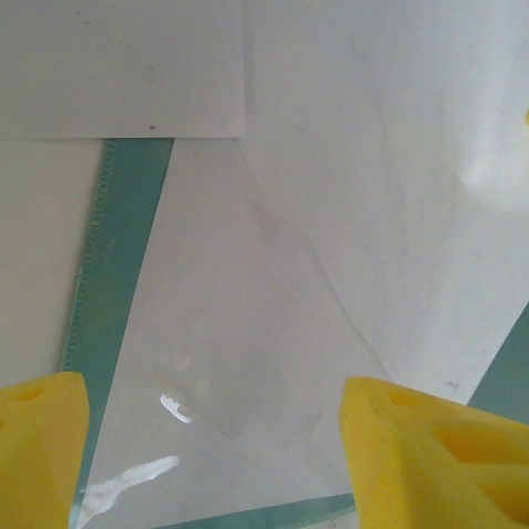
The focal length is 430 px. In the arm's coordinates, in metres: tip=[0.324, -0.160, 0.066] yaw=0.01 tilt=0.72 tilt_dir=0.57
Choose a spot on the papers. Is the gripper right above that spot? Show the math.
Papers: pixel (356, 165)
Where the gripper would land: (113, 332)
Gap right in the image ≈ 0.118 m
Gap up in the image ≈ 0.057 m
Image right, in the arm's axes = (cos(yaw), sin(yaw)) = (cos(0.01), sin(0.01)) = (1.000, 0.010)
Image up, in the arm's axes = (-sin(yaw), cos(yaw)) = (-0.010, 1.000)
Move = gap right × image right + gap up × image up = 0.118 × (1.000, 0.010) + 0.057 × (-0.010, 1.000) = (0.117, 0.058) m
Target = tip + move = (0.324, -0.160) + (0.117, 0.058) = (0.441, -0.102) m
Distance to move = √(0.117² + 0.058²) = 0.131 m
Lined up (within 0.02 m)? 0.131 ≥ 0.02, so no
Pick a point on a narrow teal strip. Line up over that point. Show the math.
Narrow teal strip: pixel (119, 243)
Where the gripper would land: (113, 332)
Gap right in the image ≈ 0.002 m
Gap up in the image ≈ 0.028 m
Image right, in the arm's axes = (cos(yaw), sin(yaw)) = (cos(0.01), sin(0.01)) = (1.000, 0.010)
Image up, in the arm's axes = (-sin(yaw), cos(yaw)) = (-0.010, 1.000)
Move = gap right × image right + gap up × image up = 0.002 × (1.000, 0.010) + 0.028 × (-0.010, 1.000) = (0.002, 0.028) m
Target = tip + move = (0.324, -0.160) + (0.002, 0.028) = (0.326, -0.132) m
Distance to move = √(0.002² + 0.028²) = 0.028 m
Lined up already (within 0.02 m)? 0.028 ≥ 0.02, so no
